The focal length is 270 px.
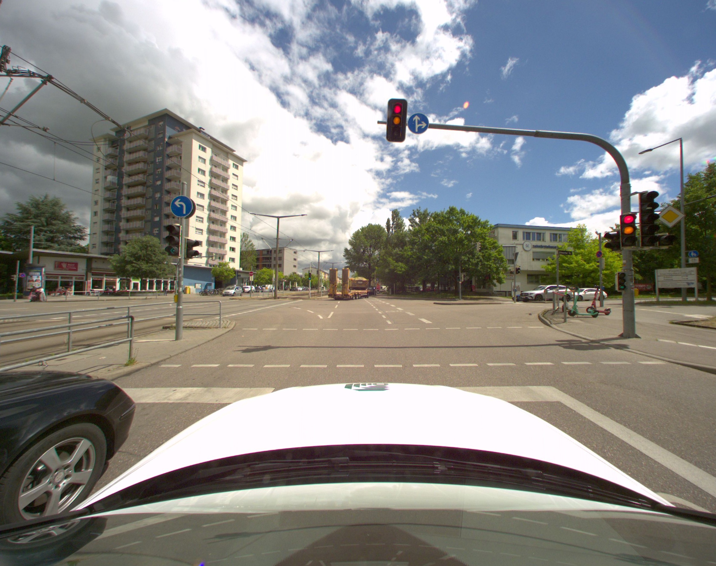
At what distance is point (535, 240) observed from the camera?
40.5 meters

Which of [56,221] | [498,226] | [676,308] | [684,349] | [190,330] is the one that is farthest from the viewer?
[56,221]

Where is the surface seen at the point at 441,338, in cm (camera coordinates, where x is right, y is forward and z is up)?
(218, 746, -156)

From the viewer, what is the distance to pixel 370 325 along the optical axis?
9959 mm

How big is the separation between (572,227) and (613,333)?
3980 centimetres

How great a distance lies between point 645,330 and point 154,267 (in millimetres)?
51923

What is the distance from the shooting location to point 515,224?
39.7 m

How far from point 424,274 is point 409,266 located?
19.8 ft

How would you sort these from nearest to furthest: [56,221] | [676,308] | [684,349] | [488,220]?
[684,349] < [676,308] < [488,220] < [56,221]

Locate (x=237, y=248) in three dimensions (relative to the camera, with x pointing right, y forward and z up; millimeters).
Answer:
(-33587, 71552, 8741)

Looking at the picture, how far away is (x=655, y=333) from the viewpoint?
7436 millimetres

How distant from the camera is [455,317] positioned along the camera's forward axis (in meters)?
12.2

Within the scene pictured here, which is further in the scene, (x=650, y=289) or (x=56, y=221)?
(x=56, y=221)

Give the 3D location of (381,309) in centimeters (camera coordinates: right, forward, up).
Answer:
(119, 1689, -173)

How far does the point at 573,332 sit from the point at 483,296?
3109 cm

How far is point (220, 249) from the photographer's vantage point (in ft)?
216

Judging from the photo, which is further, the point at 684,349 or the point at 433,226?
the point at 433,226

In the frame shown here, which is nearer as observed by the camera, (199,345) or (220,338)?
(199,345)

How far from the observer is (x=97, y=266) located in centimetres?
4274

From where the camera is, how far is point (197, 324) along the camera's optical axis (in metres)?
9.65

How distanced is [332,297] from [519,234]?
30.1 metres

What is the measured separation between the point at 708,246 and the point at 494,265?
16717mm

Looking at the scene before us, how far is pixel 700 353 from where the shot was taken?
5.25 metres
